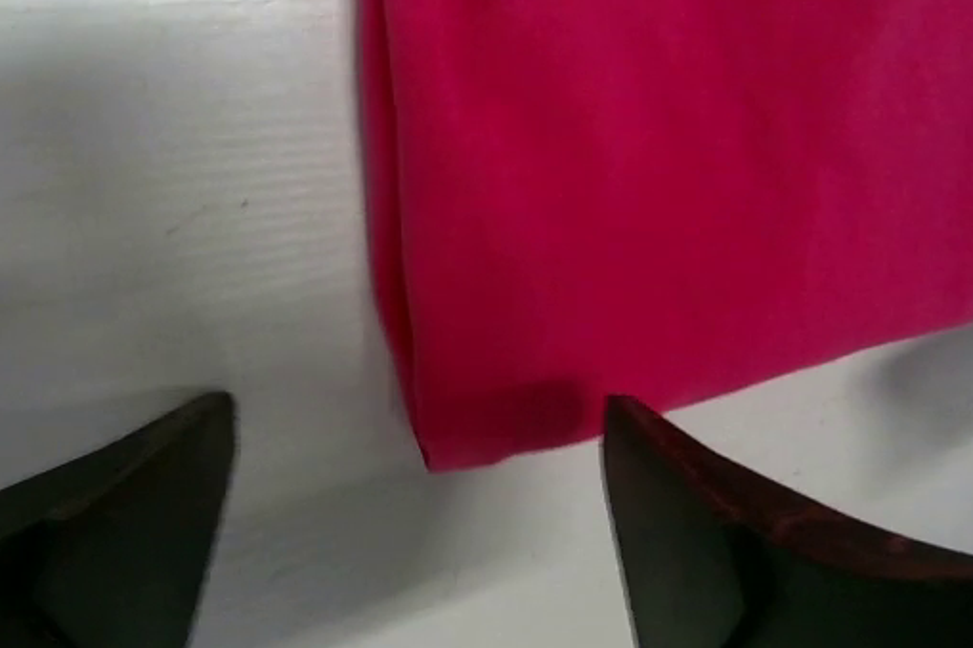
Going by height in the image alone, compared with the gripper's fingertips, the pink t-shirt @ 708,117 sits higher.
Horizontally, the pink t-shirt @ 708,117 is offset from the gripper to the right.
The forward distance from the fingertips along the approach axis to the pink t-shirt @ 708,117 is 6 centimeters.
